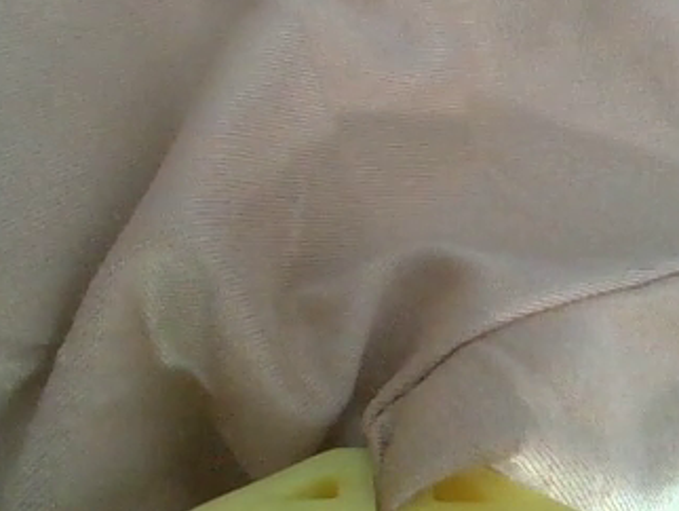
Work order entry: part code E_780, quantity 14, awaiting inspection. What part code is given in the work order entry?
E_780
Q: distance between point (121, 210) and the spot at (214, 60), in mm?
26
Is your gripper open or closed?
It looks closed, or very nearly so.
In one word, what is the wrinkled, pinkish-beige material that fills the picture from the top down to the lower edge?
Fabric
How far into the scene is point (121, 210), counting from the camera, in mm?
121
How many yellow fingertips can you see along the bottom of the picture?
Two fingertips
